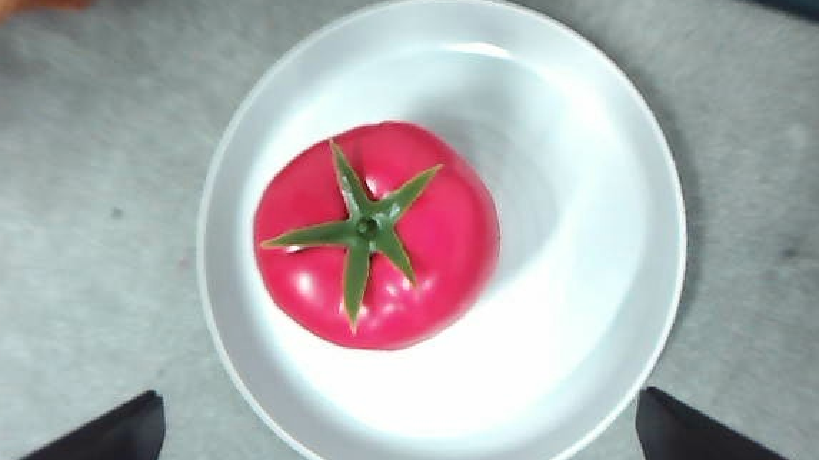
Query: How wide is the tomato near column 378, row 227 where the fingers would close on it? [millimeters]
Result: Roughly 74 millimeters.
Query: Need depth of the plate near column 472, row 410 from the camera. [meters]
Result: Depth: 0.245 meters.
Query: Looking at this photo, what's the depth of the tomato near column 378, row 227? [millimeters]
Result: The tomato near column 378, row 227 sits about 191 millimeters away.
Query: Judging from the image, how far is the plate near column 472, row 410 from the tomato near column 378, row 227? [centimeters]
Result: Just about 9.3 centimeters.
